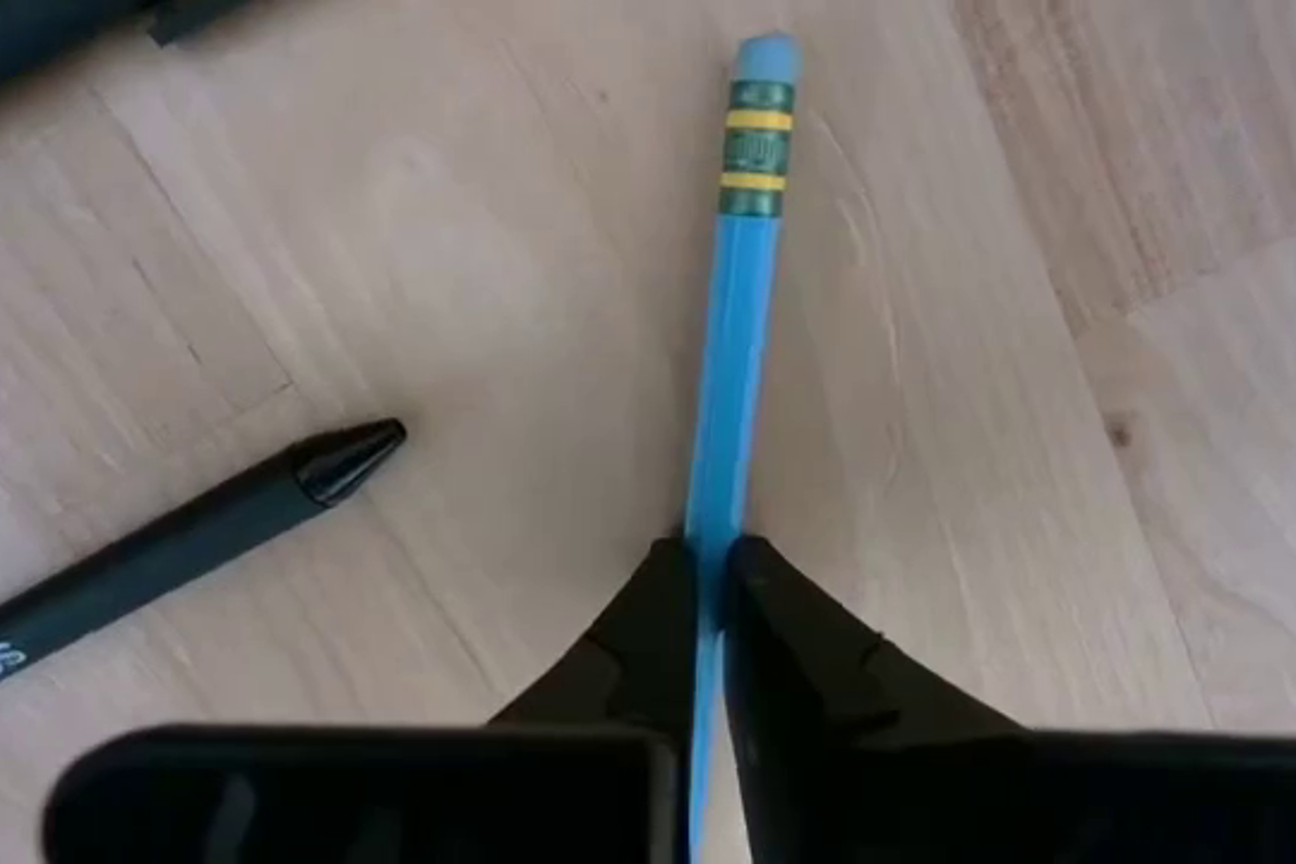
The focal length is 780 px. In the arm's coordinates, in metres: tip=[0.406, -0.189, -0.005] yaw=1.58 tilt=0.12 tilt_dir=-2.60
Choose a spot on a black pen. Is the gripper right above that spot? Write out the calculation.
Black pen: at (128, 589)
Going straight down, the gripper lands at: (710, 573)
Gap right in the picture ≈ -0.081 m
Gap up in the picture ≈ 0.000 m
Picture right, in the arm's axes = (cos(yaw), sin(yaw)) = (cos(1.58), sin(1.58)) = (-0.009, 1.000)
Picture up, in the arm's axes = (-sin(yaw), cos(yaw)) = (-1.000, -0.009)
Move = gap right × picture right + gap up × picture up = -0.081 × (-0.009, 1.000) + 0.000 × (-1.000, -0.009) = (0.001, -0.081) m
Target = tip + move = (0.406, -0.189) + (0.001, -0.081) = (0.407, -0.270) m
Distance to move = √(0.001² + (-0.081)²) = 0.081 m
Lined up (within 0.02 m)? 0.081 ≥ 0.02, so no
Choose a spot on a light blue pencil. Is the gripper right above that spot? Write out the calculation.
Light blue pencil: at (733, 313)
Going straight down, the gripper lands at: (710, 573)
Gap right in the picture ≈ 0.002 m
Gap up in the picture ≈ 0.037 m
Picture right, in the arm's axes = (cos(yaw), sin(yaw)) = (cos(1.58), sin(1.58)) = (-0.009, 1.000)
Picture up, in the arm's axes = (-sin(yaw), cos(yaw)) = (-1.000, -0.009)
Move = gap right × picture right + gap up × picture up = 0.002 × (-0.009, 1.000) + 0.037 × (-1.000, -0.009) = (-0.037, 0.002) m
Target = tip + move = (0.406, -0.189) + (-0.037, 0.002) = (0.369, -0.187) m
Distance to move = √((-0.037)² + 0.002²) = 0.037 m
Lined up (within 0.02 m)? 0.037 ≥ 0.02, so no
